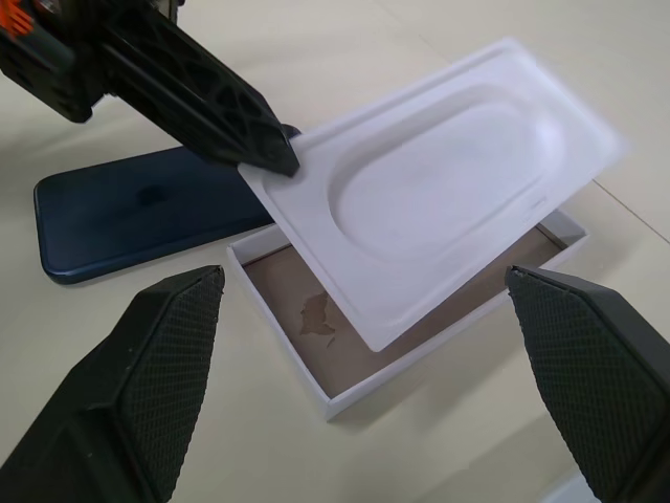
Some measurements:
Is the lid broader than 20 cm?
A) Yes
B) No
B) No
The lid stays put; if you carried the white box near x=557, y=227 there, would you move it right or left across the image?
A) right
B) left
B) left
